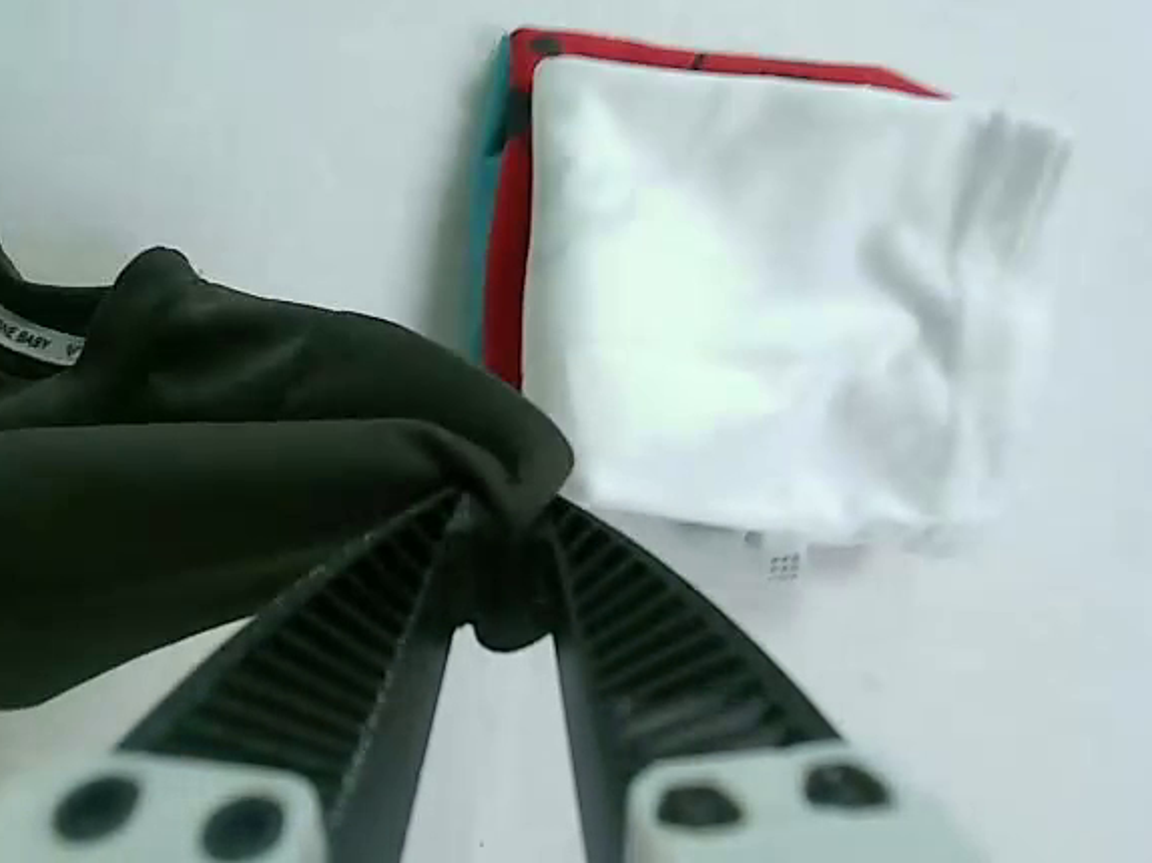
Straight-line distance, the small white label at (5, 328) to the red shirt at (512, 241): 13.6 cm.
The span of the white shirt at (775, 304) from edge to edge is 15.2 cm.
